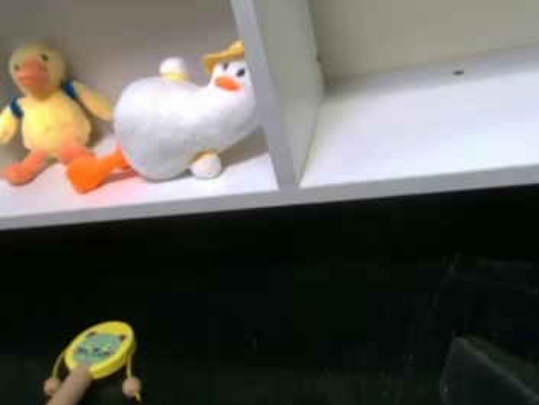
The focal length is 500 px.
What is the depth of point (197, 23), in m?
0.455
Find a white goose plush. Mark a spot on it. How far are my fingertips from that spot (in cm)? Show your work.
Where the fingertips would meet: at (218, 335), depth ≈ 9.9 cm
White goose plush: at (180, 121), depth ≈ 35.0 cm
Ahead = object depth - fingertip depth = 35.0 - 9.9 = 25.1 cm
Right of the fingertips ≈ -2.6 cm
Down from the fingertips ≈ -7.3 cm
Distance = √(ahead² + right² + down²) = √(25.1² + (-2.6)² + (-7.3)²) = 26.3 cm
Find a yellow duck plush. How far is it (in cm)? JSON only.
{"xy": [48, 110], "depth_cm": 46.9}
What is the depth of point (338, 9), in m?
0.445
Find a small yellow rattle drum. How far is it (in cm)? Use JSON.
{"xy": [100, 352], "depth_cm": 34.1}
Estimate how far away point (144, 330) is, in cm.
37.2
